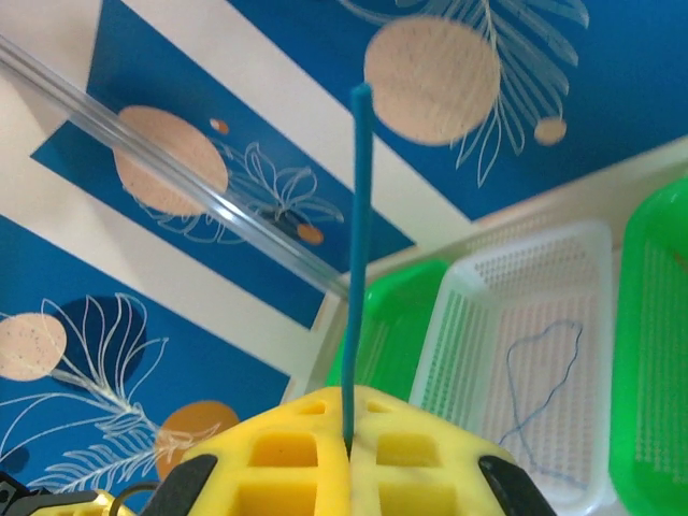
Operator: how much further is the point at [615, 104] than the point at [436, 486] from the cam
(in inches) A rough figure will do. Reply in plain English.
Robot: Measured from the camera, the point at [615, 104] sits behind the point at [436, 486] by 16 inches.
Operator: Estimate the distance between the camera and the point at [406, 46]. (in inches) A rough figure will do. Reply in plain English.
Robot: As far as I can tell, the point at [406, 46] is 19 inches from the camera.
Operator: Determine whether the point at [350, 63] or the point at [272, 403] is closer to the camera. Reply in plain English.
Robot: Comparing the point at [350, 63] and the point at [272, 403], the smaller distance from the camera belongs to the point at [350, 63].
Operator: Along the viewing direction, how far away is the point at [501, 96] in inches? A rough figure will do. Reply in plain English.
Robot: The camera is separated from the point at [501, 96] by 20 inches.
Operator: Quick check: how far is the point at [501, 96] from the point at [272, 403] in inches? A rough figure will do. Reply in plain English.
Robot: distance from the point at [501, 96] to the point at [272, 403] is roughly 27 inches
Operator: Depth reading at the point at [163, 427] in inches? A rough figure will do. Reply in plain English.
Robot: Relative to the camera, the point at [163, 427] sits at a depth of 29 inches.
